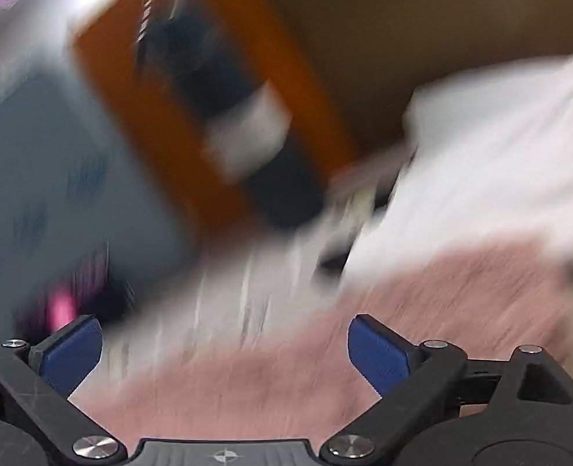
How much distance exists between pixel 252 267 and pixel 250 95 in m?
0.143

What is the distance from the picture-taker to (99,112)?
1.295ft

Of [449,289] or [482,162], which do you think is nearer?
[449,289]

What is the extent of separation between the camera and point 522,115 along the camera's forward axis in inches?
9.95

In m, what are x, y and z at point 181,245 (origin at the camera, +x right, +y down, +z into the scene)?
(-0.112, 0.013, 0.456)

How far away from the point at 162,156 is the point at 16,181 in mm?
157

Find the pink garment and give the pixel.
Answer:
(294, 352)

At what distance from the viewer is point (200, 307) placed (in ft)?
1.174

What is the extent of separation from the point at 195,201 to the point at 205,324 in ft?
0.535

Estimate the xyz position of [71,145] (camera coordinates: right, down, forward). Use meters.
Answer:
(-0.209, -0.086, 0.384)

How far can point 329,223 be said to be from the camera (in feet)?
1.156

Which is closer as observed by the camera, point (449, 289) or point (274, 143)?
point (449, 289)

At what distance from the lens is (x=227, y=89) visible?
33.1cm

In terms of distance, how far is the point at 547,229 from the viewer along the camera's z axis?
0.568 feet

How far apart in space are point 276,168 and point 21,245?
284mm

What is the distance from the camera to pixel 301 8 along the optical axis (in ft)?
1.164

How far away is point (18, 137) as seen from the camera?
14.49 inches

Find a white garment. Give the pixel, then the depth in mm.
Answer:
(545, 167), 203 mm

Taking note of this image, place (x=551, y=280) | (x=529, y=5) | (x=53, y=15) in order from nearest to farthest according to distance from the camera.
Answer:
(x=551, y=280), (x=529, y=5), (x=53, y=15)
